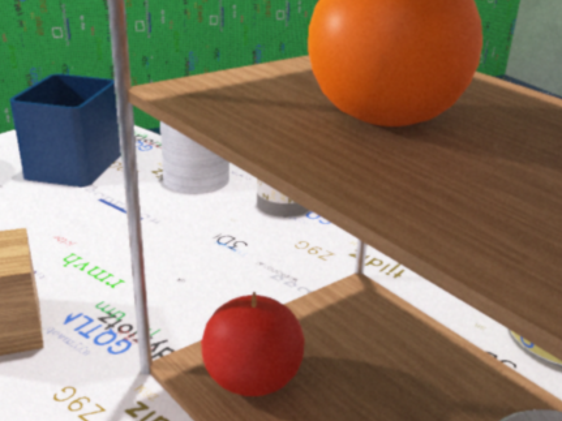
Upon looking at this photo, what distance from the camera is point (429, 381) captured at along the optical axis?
1.486ft

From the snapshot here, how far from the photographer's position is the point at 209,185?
69.8 cm

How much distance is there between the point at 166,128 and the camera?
2.224ft

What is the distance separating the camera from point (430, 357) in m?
0.474

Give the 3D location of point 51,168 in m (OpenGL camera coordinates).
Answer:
(-0.225, 0.040, -0.697)

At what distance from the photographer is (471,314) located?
0.532 m

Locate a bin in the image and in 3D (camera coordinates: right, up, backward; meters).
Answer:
[67, 132], at (-0.202, 0.074, -0.675)

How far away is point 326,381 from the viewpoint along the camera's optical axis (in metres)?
0.450

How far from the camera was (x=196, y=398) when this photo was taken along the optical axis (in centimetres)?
43.2

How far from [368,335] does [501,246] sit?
266 mm

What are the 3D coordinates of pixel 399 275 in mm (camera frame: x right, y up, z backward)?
(100, -55, -578)

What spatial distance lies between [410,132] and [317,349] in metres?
0.200

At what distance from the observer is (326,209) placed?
0.865 feet
